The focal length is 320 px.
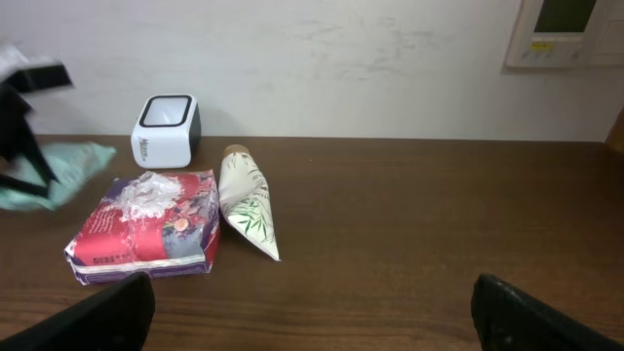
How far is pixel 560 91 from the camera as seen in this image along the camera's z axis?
57.8 centimetres

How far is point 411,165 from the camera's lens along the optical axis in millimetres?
529

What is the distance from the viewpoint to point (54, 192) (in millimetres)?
325

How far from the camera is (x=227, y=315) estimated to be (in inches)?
10.94

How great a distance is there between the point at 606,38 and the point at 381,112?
1.261 ft

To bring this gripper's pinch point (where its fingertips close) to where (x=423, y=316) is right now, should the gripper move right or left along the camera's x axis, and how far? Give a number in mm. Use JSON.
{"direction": "right", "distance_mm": 101}

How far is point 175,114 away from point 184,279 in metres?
0.308

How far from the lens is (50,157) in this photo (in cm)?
32.2

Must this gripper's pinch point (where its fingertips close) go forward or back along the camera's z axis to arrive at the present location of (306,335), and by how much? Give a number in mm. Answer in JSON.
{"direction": "forward", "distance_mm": 167}

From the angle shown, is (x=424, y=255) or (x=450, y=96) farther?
(x=450, y=96)

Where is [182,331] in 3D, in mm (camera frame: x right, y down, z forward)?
(-106, 132, 265)

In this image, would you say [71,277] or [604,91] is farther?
[604,91]

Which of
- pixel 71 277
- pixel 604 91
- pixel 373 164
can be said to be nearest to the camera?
pixel 71 277

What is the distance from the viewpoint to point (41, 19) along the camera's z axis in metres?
0.540

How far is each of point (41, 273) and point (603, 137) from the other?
924 millimetres

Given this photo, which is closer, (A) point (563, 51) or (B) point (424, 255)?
(B) point (424, 255)

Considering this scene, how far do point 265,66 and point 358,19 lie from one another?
17.8cm

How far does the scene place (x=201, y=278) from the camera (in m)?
0.314

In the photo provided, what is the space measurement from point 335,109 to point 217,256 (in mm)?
372

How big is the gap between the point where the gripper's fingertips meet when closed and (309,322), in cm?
20.1

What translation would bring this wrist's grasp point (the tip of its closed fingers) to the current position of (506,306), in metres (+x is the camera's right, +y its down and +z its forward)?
(0.049, -0.002, -0.017)

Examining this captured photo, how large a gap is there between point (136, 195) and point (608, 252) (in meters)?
0.522

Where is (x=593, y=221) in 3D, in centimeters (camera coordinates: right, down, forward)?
(36.3, 6.1, 40.0)

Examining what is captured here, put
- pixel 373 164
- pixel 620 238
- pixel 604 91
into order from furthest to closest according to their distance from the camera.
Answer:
pixel 604 91
pixel 373 164
pixel 620 238

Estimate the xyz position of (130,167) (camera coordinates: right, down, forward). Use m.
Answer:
(-0.296, -0.012, 0.520)

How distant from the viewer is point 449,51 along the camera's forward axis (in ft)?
1.803

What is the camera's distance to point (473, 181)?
48.5 cm
